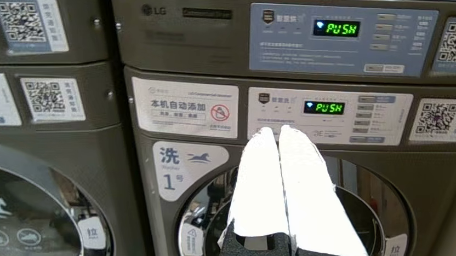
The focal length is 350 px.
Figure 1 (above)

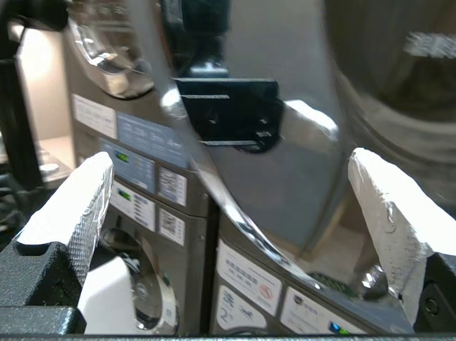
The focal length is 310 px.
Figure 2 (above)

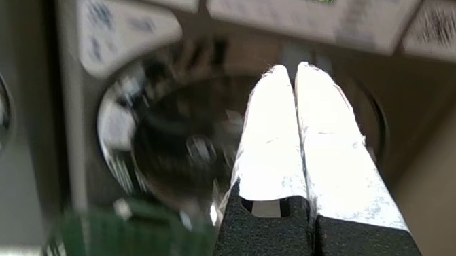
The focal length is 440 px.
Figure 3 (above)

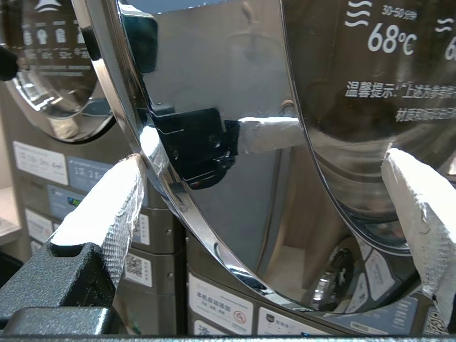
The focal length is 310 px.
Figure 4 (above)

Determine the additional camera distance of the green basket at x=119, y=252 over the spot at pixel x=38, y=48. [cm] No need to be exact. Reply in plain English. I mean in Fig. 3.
Just about 34 centimetres.
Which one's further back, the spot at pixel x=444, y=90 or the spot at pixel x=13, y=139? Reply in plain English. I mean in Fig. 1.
The farther one is the spot at pixel x=13, y=139.
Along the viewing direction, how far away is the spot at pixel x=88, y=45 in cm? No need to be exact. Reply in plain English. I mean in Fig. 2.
Around 91 centimetres.
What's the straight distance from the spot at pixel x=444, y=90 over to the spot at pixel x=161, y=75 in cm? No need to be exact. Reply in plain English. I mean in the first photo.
48 centimetres
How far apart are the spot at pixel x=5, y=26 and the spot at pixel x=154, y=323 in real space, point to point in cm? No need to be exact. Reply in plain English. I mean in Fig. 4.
Somewhere around 92 centimetres.
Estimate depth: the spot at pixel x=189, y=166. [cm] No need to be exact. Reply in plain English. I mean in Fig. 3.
Roughly 90 centimetres.
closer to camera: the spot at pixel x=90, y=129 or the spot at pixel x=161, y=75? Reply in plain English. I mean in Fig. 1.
Looks like the spot at pixel x=161, y=75.
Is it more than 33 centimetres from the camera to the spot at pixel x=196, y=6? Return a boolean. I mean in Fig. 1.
True
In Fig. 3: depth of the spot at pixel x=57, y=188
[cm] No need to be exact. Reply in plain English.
Roughly 107 centimetres from the viewpoint.
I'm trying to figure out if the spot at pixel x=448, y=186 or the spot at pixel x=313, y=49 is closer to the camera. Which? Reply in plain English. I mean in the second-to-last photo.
It's the spot at pixel x=313, y=49.
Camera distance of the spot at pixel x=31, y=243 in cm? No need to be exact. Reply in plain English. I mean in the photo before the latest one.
121 centimetres.
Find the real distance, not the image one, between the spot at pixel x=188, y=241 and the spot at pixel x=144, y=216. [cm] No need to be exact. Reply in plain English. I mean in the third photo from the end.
That's roughly 19 centimetres.
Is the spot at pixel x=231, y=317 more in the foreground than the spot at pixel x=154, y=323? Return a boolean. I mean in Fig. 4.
True
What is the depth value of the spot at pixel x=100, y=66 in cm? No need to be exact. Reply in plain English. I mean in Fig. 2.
89 centimetres from the camera.
